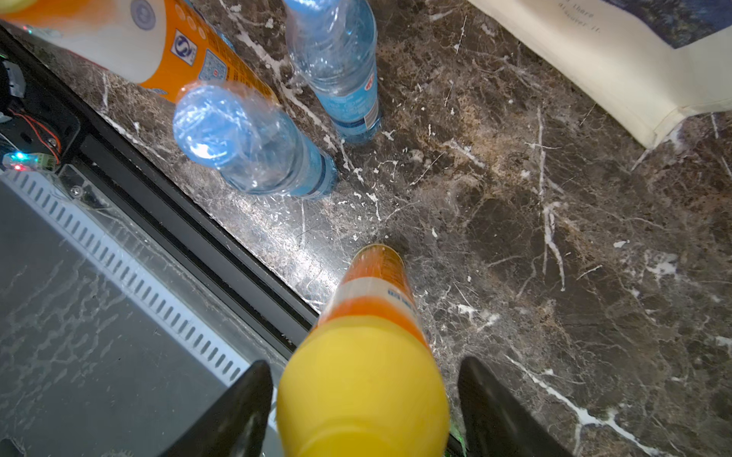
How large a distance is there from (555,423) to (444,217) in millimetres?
234

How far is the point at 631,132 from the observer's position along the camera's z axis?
0.800ft

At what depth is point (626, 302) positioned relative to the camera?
0.841ft

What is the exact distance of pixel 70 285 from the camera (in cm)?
29.7

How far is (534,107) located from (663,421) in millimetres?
326

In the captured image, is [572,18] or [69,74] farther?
[69,74]

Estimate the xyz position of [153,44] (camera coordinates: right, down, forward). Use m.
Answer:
(-0.102, -0.082, 0.123)

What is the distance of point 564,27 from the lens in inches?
9.36

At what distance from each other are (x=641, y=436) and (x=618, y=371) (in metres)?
0.069

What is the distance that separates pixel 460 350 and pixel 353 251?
5.91 inches

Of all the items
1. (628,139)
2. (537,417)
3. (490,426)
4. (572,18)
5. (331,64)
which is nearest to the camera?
(490,426)

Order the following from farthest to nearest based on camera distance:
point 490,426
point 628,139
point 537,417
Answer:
point 537,417 → point 628,139 → point 490,426

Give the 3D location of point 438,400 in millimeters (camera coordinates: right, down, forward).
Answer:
(22, 47, 75)

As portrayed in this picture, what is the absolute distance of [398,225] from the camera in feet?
0.880

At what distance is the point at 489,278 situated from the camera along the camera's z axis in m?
0.265

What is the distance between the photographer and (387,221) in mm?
269

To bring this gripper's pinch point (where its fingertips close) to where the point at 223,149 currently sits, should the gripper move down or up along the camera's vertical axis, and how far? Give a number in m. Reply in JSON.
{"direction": "up", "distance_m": 0.080}

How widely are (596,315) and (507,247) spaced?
0.362ft

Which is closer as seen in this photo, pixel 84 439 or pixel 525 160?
pixel 525 160

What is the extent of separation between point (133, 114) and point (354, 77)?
29.0cm

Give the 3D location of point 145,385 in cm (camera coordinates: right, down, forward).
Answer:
(-25.5, 17.2, 29.7)

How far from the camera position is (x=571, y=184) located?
254 millimetres

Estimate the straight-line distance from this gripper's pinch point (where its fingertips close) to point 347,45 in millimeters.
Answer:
133

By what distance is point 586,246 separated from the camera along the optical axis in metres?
0.256

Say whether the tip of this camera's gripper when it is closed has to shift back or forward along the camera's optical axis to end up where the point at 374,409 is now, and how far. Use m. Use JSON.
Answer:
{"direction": "back", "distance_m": 0.032}

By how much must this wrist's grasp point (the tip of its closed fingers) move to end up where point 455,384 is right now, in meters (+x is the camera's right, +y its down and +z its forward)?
(0.096, 0.107, 0.179)
